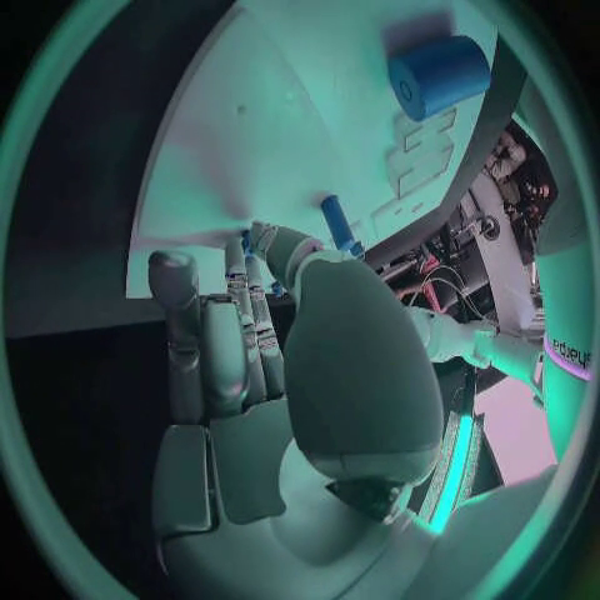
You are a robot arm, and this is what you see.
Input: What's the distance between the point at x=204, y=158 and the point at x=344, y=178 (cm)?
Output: ~11.2 cm
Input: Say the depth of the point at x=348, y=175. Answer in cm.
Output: The camera is 12.8 cm from the point at x=348, y=175.
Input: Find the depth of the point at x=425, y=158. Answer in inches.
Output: Approximately 4.2 in.
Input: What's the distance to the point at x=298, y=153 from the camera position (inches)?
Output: Maybe 3.7 in.
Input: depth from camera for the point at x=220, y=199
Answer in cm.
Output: About 10.0 cm.
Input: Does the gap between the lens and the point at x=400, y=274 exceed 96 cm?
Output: yep
